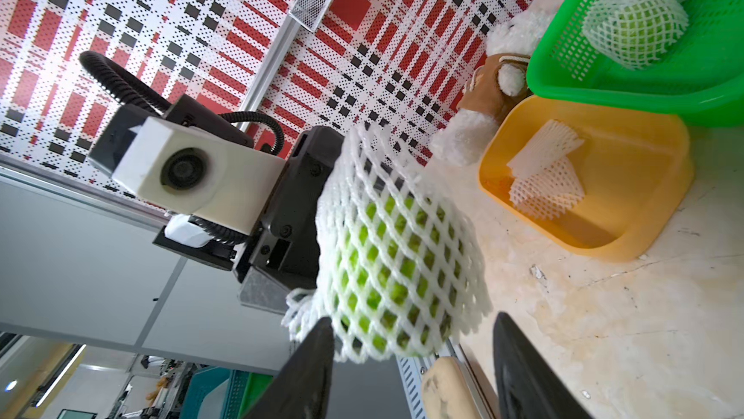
Prompt: Does the yellow-green custard apple sit farther than 0.8 in from the gripper's aim axis? Write 1 for yes and 0 for no.
Response: 0

Prompt: left or right: which way does the yellow-green custard apple go to reach the yellow tray at pixel column 654, row 230?
Response: right

Prompt: versus the yellow tray at pixel column 654, row 230, is the yellow-green custard apple farther or closer in camera depth?
Response: closer

